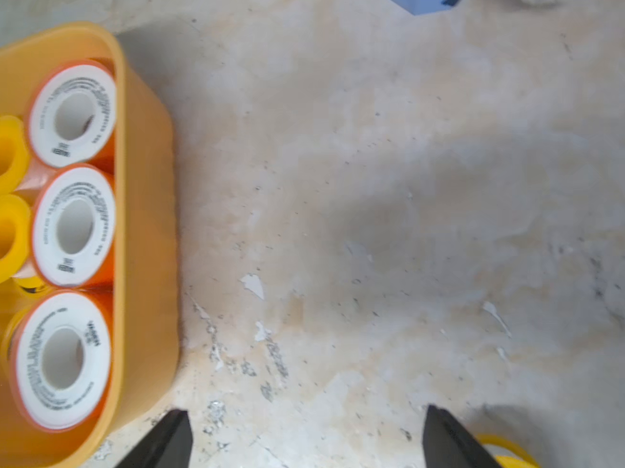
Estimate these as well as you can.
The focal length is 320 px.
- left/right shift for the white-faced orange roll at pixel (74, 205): Left 0.14m
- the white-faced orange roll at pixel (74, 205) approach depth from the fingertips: 0.12m
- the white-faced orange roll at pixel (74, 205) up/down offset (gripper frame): Up 0.02m
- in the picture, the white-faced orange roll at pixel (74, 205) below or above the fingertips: Above
